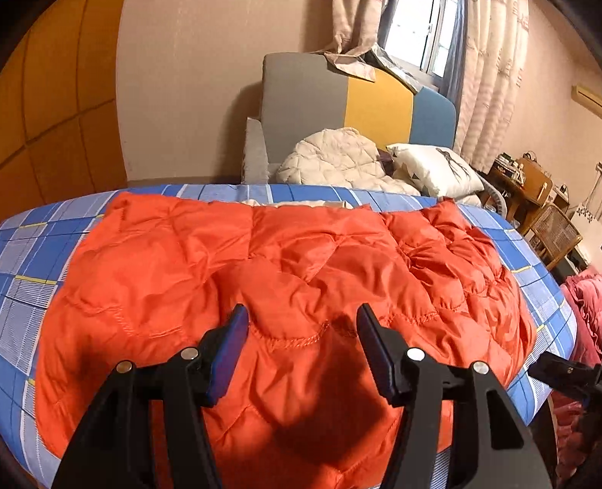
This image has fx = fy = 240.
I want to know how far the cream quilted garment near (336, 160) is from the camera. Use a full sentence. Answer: Relative to the camera, the cream quilted garment near (336, 160) sits at a depth of 0.847 m.
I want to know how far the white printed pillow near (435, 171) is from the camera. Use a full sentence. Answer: Relative to the camera, the white printed pillow near (435, 171) sits at a depth of 0.784 m.
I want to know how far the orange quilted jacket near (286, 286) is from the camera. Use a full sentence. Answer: Relative to the camera, the orange quilted jacket near (286, 286) sits at a depth of 0.155 m.
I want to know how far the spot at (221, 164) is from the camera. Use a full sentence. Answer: Relative to the camera, the spot at (221, 164) sits at a depth of 1.361 m.
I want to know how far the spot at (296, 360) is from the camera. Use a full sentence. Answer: Relative to the camera, the spot at (296, 360) sits at a depth of 0.113 m.
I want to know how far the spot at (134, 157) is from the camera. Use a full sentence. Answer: Relative to the camera, the spot at (134, 157) sits at a depth of 1.201 m.
